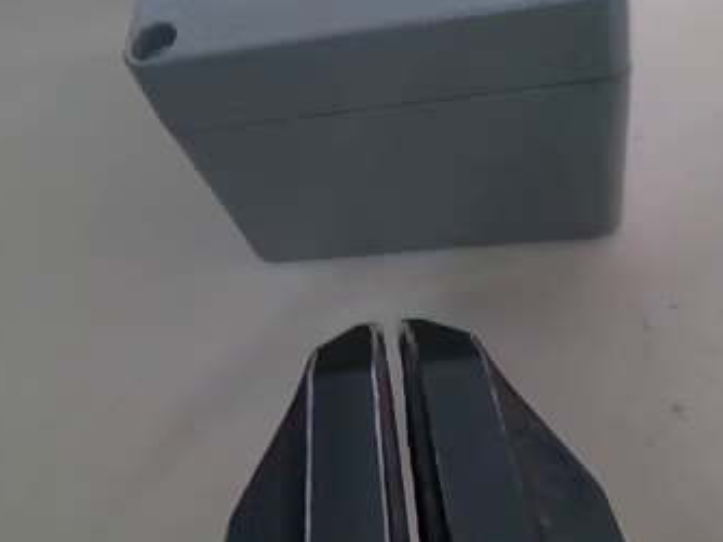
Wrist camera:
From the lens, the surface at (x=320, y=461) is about 7.4 cm away.
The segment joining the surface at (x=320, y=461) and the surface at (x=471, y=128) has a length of 6.6 cm.
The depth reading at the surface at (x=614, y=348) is 13.3 cm.
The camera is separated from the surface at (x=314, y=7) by 11.1 cm.
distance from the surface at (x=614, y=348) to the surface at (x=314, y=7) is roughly 6.9 cm
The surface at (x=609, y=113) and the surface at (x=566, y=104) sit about 0.6 cm from each other.
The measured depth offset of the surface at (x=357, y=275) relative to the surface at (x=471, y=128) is 3.2 cm.
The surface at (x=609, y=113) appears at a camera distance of 11.8 cm.
